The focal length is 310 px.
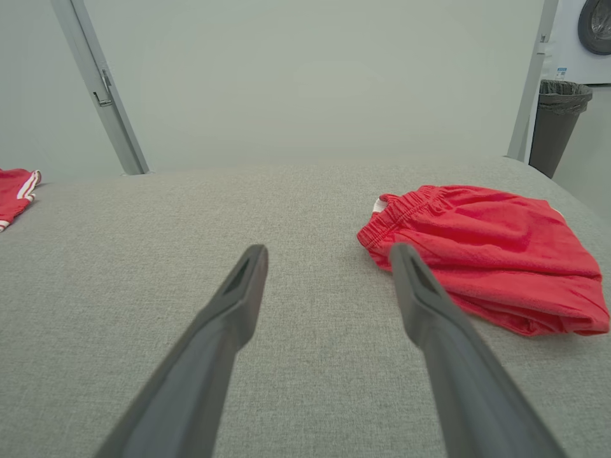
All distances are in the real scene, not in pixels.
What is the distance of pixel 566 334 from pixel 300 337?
18.1 centimetres

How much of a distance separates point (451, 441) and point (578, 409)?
175mm

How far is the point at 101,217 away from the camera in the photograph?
0.381m

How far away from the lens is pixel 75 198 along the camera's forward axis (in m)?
0.446

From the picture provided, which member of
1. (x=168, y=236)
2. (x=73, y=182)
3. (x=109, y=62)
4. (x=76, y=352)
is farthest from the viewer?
(x=109, y=62)

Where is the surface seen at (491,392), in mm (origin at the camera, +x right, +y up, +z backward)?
(36, -32, -59)

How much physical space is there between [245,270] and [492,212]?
0.235 meters

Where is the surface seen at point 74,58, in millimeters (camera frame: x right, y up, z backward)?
(-508, 376, -686)

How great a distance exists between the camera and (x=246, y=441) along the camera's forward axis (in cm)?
18.3

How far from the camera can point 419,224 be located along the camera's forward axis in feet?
0.782

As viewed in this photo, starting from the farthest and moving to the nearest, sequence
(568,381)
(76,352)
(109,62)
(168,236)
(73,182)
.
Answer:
(109,62), (73,182), (168,236), (76,352), (568,381)

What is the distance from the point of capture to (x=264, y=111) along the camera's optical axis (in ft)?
2.408

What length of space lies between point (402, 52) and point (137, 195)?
573mm

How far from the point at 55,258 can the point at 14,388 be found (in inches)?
5.38

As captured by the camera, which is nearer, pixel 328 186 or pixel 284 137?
pixel 328 186

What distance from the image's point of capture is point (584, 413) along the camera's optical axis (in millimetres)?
165

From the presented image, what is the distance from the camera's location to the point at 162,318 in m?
0.247

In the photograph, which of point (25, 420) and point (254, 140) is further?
point (254, 140)

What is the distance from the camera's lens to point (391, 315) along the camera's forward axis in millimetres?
227

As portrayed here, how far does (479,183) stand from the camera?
0.377m

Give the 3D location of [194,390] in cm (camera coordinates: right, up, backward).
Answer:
(-2.2, -3.2, -6.2)

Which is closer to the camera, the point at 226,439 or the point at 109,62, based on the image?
the point at 226,439

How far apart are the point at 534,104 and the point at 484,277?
71.5 cm
